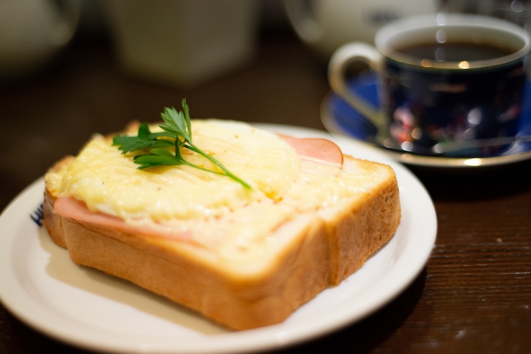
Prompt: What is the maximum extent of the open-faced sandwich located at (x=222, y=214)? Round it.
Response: 15 centimetres.

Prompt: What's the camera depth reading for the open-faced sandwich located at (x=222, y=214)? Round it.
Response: 30 centimetres.

